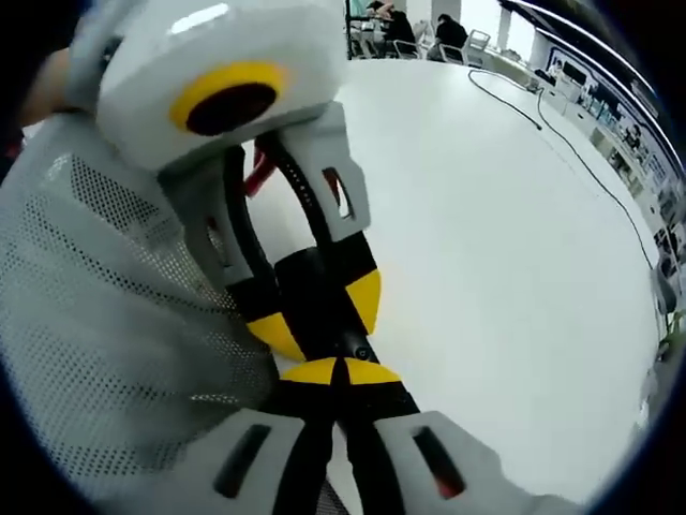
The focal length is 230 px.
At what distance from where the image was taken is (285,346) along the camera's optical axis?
4.56 inches

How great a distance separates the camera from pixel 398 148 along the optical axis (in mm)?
240

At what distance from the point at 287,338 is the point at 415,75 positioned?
2.043 ft

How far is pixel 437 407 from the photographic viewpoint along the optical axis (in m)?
0.116

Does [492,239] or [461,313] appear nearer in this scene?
[461,313]

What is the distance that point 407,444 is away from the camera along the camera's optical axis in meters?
0.043

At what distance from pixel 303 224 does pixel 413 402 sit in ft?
0.526

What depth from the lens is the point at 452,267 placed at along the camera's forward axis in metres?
0.164

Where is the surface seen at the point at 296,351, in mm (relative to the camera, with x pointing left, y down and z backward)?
(26, 53, -119)

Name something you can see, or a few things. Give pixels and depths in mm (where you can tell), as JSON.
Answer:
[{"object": "remote control", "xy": [321, 290], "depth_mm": 133}, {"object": "cable", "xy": [567, 138]}]

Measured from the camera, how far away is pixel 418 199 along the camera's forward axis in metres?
0.199

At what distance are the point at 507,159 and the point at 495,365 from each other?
0.274m

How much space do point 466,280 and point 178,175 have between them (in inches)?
7.60

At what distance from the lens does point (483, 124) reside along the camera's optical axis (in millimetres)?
281

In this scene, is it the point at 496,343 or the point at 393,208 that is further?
the point at 393,208

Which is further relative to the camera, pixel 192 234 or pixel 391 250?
pixel 391 250

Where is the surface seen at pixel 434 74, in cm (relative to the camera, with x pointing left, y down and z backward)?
(-25.7, -50.4, -42.9)

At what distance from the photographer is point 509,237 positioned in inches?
6.83
